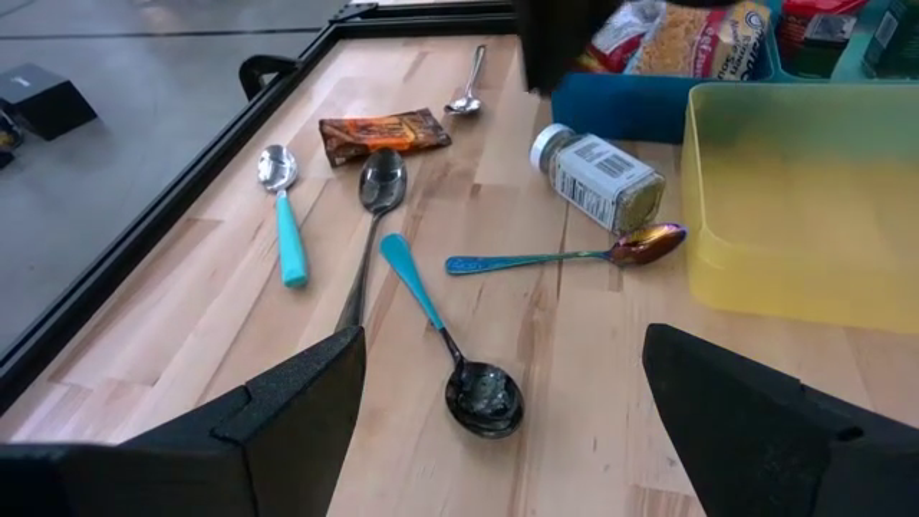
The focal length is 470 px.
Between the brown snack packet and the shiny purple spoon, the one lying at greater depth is the brown snack packet.
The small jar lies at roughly thirty-five centimetres from the camera.
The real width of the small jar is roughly five centimetres.
